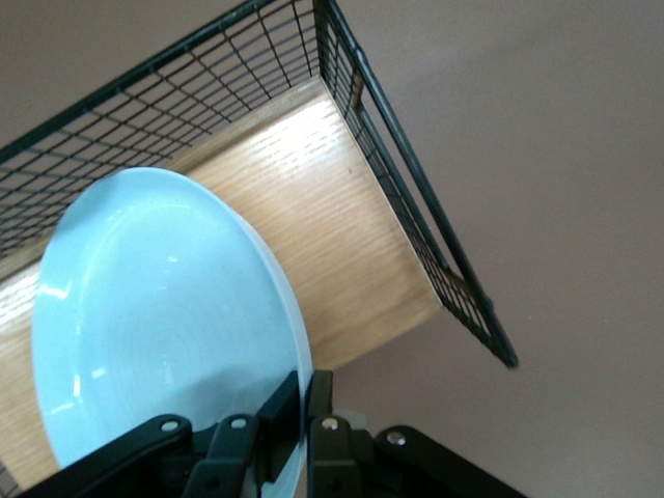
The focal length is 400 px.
Operator: whats closer to the camera the plate at <156, 322> or point <415, 470>
Robot: point <415, 470>
Operator: Point <646, 278> or point <368, 300>: which one is nearer the camera?
Robot: point <368, 300>
Operator: Taking depth into account, what's the distance between the plate at <156, 322> and point <441, 416>? Report lengths in centimeters.
Robot: 31.9cm
Operator: Depth to point <419, 390>, please. Report lengths in centimeters.
Robot: 40.4cm
Operator: Is point <115, 140> further away from the camera than point <167, 221>? (yes/no)
Robot: yes
Operator: So how far away from us is point <441, 416> in this picture? Report lengths in centimeters.
Robot: 40.8cm
